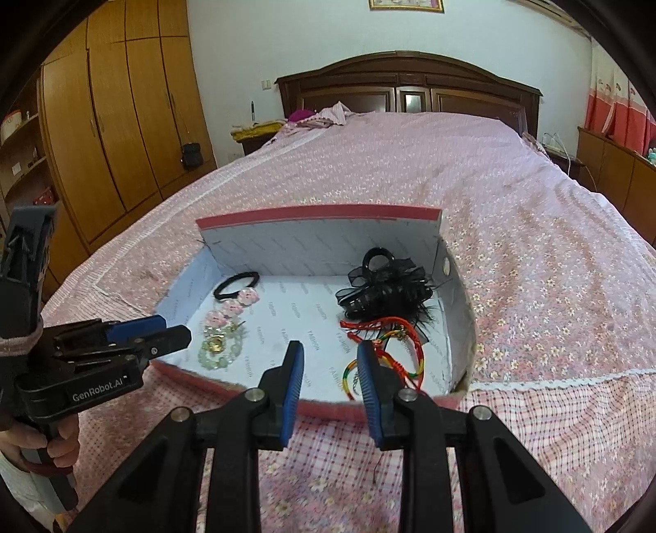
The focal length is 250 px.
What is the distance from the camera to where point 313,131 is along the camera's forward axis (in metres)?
1.223

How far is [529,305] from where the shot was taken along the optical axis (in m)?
0.202

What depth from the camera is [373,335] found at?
21.4cm

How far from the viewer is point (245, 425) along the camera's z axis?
0.207 feet

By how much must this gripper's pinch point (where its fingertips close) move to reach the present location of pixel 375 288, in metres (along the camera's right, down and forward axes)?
(0.038, -0.033, 0.080)

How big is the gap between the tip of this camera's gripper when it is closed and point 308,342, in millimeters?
92

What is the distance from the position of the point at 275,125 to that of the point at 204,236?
5.573 feet

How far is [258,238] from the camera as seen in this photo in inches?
10.71

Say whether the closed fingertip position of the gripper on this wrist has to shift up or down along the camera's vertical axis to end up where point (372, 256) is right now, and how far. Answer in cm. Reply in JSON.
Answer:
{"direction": "up", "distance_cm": 6.4}

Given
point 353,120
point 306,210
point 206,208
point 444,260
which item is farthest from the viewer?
point 353,120

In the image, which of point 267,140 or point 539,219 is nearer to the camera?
point 539,219

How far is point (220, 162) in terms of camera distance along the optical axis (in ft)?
7.354

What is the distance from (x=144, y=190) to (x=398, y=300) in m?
2.145

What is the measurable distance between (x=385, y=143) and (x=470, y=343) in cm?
92.4

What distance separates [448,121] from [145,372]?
1653 mm

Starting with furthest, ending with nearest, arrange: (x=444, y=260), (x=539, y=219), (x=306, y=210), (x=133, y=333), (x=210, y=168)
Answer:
(x=210, y=168)
(x=539, y=219)
(x=306, y=210)
(x=444, y=260)
(x=133, y=333)

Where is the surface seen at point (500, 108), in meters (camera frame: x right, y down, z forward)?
(1.226, -1.258, 1.139)

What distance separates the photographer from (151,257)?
39.2cm

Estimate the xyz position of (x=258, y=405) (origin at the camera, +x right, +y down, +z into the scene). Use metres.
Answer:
(-0.023, 0.039, 0.073)

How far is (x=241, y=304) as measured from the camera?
0.880ft

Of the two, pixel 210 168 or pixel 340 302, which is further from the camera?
pixel 210 168

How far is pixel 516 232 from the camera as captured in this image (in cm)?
29.3

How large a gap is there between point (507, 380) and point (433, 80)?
198.8 cm

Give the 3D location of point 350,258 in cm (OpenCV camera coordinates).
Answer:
(2.3, -2.8, 26.6)

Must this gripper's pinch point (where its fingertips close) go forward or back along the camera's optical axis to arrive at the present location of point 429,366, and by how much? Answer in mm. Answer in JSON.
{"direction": "forward", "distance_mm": 51}

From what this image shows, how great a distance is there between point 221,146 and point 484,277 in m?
2.638
